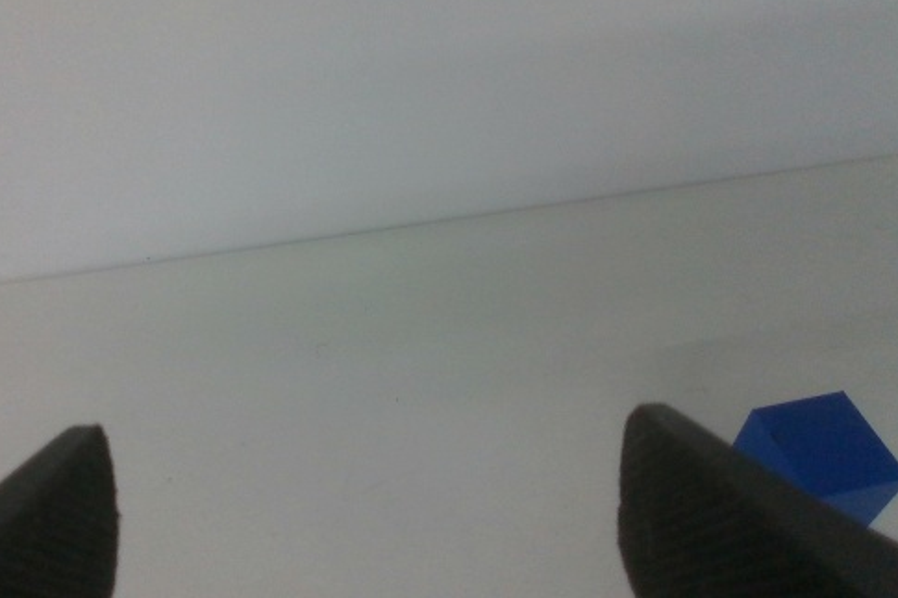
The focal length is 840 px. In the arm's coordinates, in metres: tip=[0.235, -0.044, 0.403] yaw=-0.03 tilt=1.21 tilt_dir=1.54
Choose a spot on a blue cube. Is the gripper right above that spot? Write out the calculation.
Blue cube: at (824, 456)
Going straight down, the gripper lands: below the image
Offset right in the image ≈ 0.198 m
Offset up in the image ≈ 0.144 m
Image right, in the arm's axes = (cos(yaw), sin(yaw)) = (cos(-0.03), sin(-0.03)) = (1.000, -0.030)
Image up, in the arm's axes = (-sin(yaw), cos(yaw)) = (0.030, 1.000)
Move = offset right × image right + offset up × image up = 0.198 × (1.000, -0.030) + 0.144 × (0.030, 1.000) = (0.202, 0.138) m
New position = tip + move = (0.235, -0.044) + (0.202, 0.138) = (0.437, 0.094) m
Length of the move = √(0.202² + 0.138²) = 0.245 m
Lined up (within 0.02 m)? 0.245 ≥ 0.02, so no
